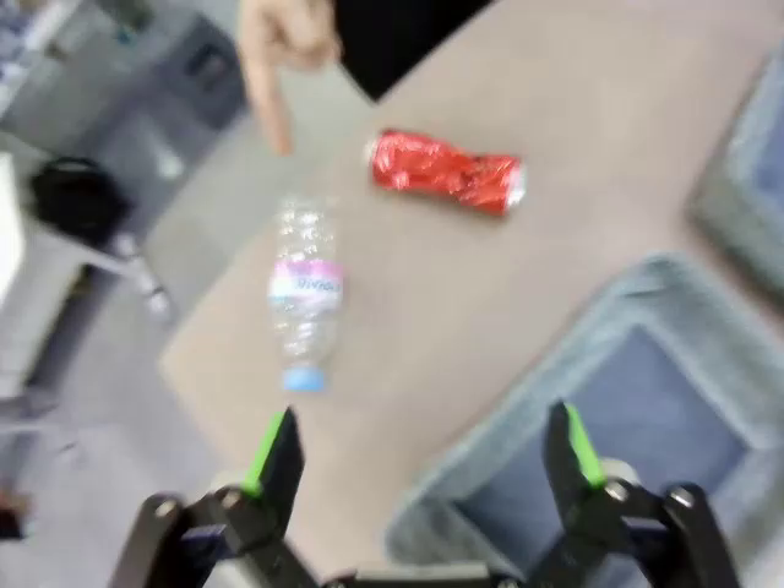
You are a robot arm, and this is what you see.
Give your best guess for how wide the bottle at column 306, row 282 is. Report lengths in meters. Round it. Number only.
0.06
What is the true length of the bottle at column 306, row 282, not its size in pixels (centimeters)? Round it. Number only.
16
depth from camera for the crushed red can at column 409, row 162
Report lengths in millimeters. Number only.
346
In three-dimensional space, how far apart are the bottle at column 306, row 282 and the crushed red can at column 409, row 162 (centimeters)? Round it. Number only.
13
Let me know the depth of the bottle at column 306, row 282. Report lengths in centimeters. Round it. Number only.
34
